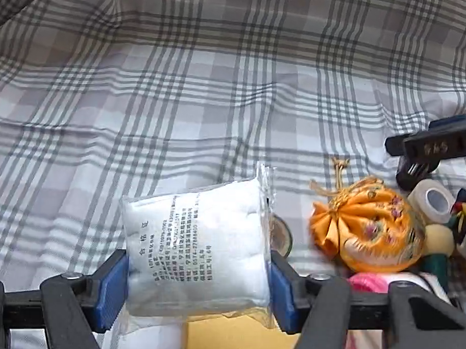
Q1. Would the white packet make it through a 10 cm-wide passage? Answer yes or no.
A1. yes

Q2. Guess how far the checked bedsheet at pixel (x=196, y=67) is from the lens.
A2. 42.1 cm

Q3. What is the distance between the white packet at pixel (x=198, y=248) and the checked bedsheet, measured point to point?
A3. 32.2 cm

